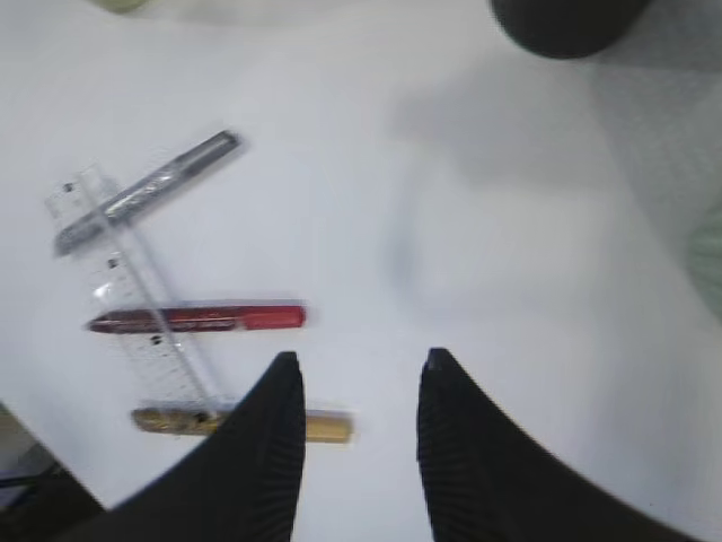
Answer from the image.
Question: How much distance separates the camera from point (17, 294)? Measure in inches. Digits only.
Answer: 14

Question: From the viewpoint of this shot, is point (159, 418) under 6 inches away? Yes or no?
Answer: no

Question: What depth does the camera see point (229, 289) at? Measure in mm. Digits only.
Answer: 323

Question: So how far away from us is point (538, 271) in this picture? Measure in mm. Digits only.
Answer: 293

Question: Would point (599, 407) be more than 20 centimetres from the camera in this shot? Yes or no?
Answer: yes

